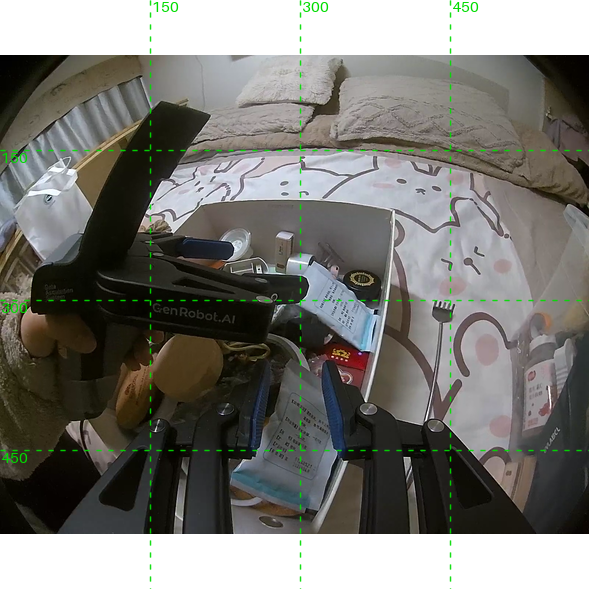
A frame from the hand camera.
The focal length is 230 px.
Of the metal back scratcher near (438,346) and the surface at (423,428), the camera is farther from the metal back scratcher near (438,346).
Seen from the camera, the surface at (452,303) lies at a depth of 25 cm.
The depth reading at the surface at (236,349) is 18 cm.
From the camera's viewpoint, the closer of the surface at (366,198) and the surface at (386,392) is the surface at (386,392).
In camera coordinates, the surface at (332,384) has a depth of 9 cm.
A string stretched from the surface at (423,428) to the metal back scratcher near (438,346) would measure 20 cm.
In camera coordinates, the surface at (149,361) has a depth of 12 cm.
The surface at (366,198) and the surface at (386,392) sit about 36 cm from each other.
